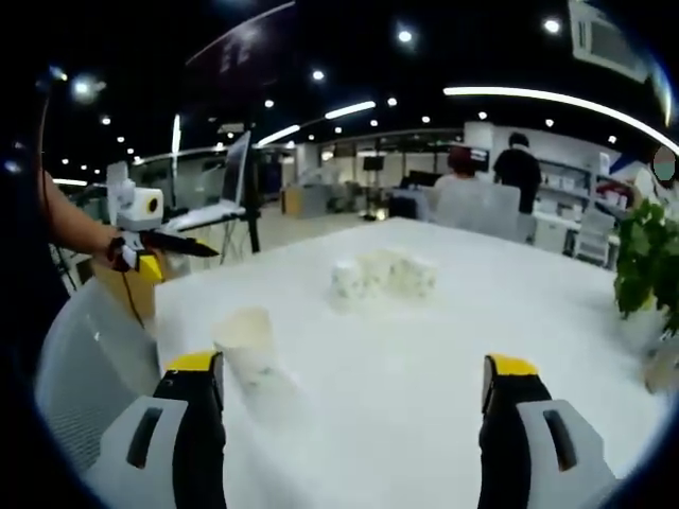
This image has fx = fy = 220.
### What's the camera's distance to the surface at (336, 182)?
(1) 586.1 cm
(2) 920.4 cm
1

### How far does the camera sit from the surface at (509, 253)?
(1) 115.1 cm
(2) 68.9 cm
2

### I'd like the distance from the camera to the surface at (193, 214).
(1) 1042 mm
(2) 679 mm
2

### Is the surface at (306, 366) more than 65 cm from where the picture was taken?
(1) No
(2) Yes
1

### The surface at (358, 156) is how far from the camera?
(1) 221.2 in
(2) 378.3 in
1

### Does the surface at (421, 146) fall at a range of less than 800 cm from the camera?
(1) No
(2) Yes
2

